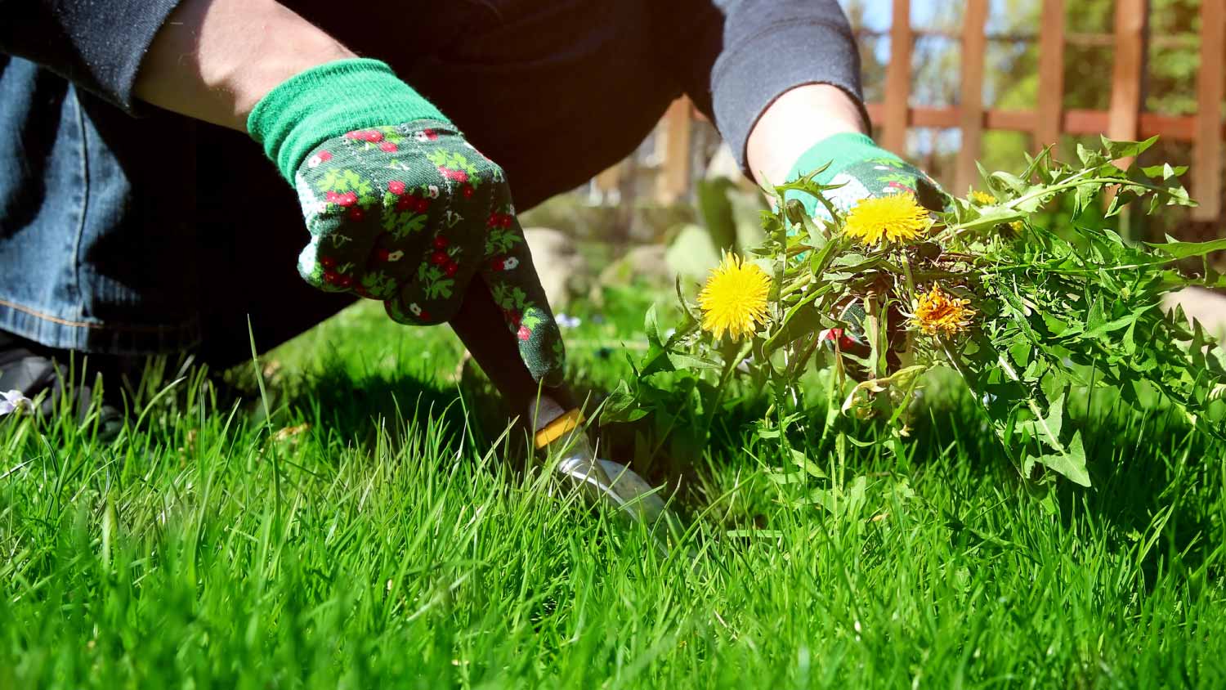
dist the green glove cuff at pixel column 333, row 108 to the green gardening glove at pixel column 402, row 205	6.6cm
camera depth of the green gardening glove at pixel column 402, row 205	78.3cm
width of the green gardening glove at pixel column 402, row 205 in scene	12.3cm
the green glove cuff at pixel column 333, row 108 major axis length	8.6cm
